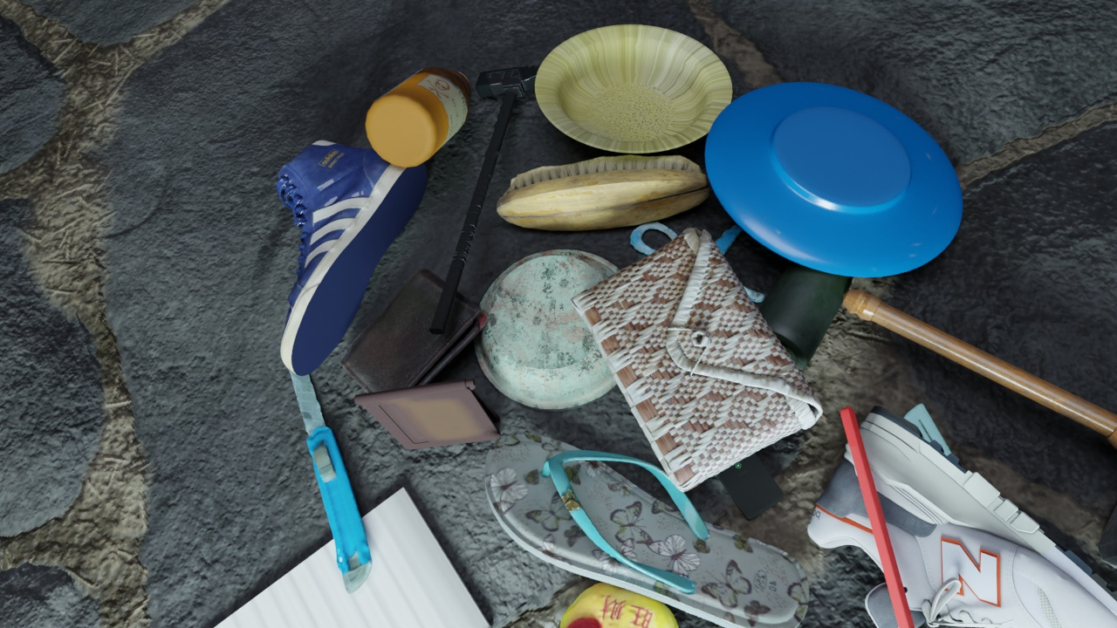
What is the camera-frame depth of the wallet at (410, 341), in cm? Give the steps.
Edges: (459, 293), (370, 392)
Actual span across the view ≈ 11.8 cm
Span in the image = √((459 − 370)² + (392 − 293)²) = 133 px
Focal length ≈ 800 px
Depth = focal length × actual span / span in the image = 800 × 11.8 / 133 = 71.0 cm
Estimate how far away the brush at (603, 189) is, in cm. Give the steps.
Edges: (498, 204), (707, 182)
Actual span across the view ≈ 19.3 cm
Span in the image = √((707 − 498)² + (204 − 182)²) = 210 px
Depth = focal length × actual span / span in the image = 800 × 19.3 / 210 = 73.5 cm
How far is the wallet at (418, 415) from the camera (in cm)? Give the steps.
Edges: (355, 397), (498, 437)
Actual span across the view ≈ 11.9 cm
Span in the image = √((498 − 355)² + (437 − 397)²) = 148 px
Depth = focal length × actual span / span in the image = 800 × 11.9 / 148 = 64.3 cm
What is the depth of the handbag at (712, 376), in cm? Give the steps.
Edges: (637, 262), (752, 455)
Actual span across the view ≈ 17.4 cm
Span in the image = √((752 − 637)² + (455 − 262)²) = 225 px
Depth = focal length × actual span / span in the image = 800 × 17.4 / 225 = 61.9 cm
